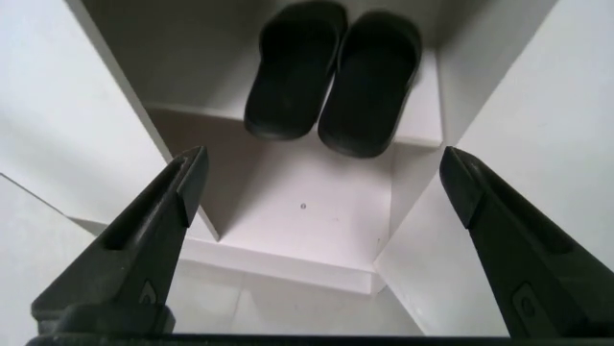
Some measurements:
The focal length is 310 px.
Work out how far pixel [247, 85] is from the black slippers at pixel [330, 71]. (Unit: centimeters) Round it.
Answer:
10
What is the direct line distance between pixel [180, 312] and pixel [181, 28] in centimeters? Round it.
Answer:
45
What's the camera depth reading for pixel [181, 28] in centimeters? Round it.
Answer:
40
Who's closer to the camera, pixel [365, 266] or pixel [295, 82]?
Answer:
pixel [295, 82]
The black slippers at pixel [330, 71] — depth in centimeters? Round it.
Answer:
31
